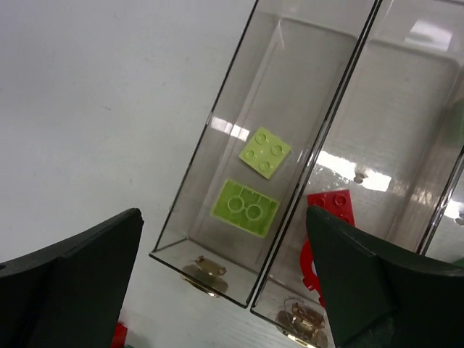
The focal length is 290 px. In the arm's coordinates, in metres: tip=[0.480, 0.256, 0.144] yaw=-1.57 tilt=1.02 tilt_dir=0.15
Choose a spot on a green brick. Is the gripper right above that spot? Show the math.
Green brick: pixel (242, 206)
Spot straight below the gripper: (253, 212)
Error right in the image ≈ -0.009 m
Error up in the image ≈ 0.005 m
Image right, in the arm's axes = (cos(yaw), sin(yaw)) = (cos(-1.57), sin(-1.57)) = (0.001, -1.000)
Image up, in the arm's axes = (-sin(yaw), cos(yaw)) = (1.000, 0.001)
Move = error right · image right + error up · image up = -0.009 · (0.001, -1.000) + 0.005 · (1.000, 0.001) = (0.005, 0.009) m
Target = tip + move = (0.480, 0.256) + (0.005, 0.009) = (0.485, 0.265) m
Length of the move = √(0.005² + 0.009²) = 0.010 m
Lined up (within 0.02 m)? 0.010 < 0.02, so yes
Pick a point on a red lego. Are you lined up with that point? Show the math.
Red lego: pixel (336, 202)
Spot straight below the gripper: (253, 212)
Error right in the image ≈ 0.064 m
Error up in the image ≈ 0.007 m
Image right, in the arm's axes = (cos(yaw), sin(yaw)) = (cos(-1.57), sin(-1.57)) = (0.001, -1.000)
Image up, in the arm's axes = (-sin(yaw), cos(yaw)) = (1.000, 0.001)
Move = error right · image right + error up · image up = 0.064 · (0.001, -1.000) + 0.007 · (1.000, 0.001) = (0.007, -0.064) m
Target = tip + move = (0.480, 0.256) + (0.007, -0.064) = (0.487, 0.192) m
Length of the move = √(0.007² + (-0.064)²) = 0.064 m
Lined up (within 0.02 m)? 0.064 ≥ 0.02, so no
